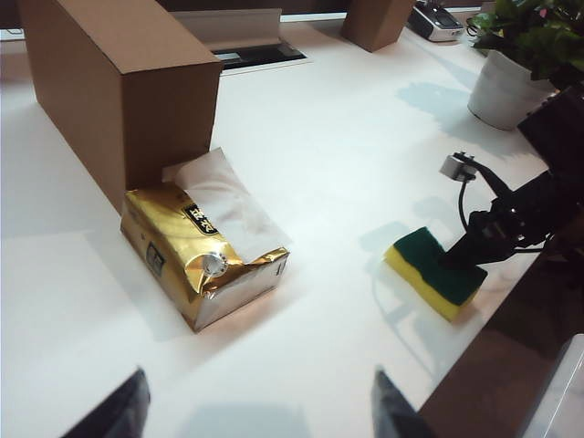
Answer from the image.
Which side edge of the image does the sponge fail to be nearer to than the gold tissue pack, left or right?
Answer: Left.
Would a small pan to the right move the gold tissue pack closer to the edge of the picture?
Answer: Yes.
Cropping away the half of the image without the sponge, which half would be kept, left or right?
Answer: Right.
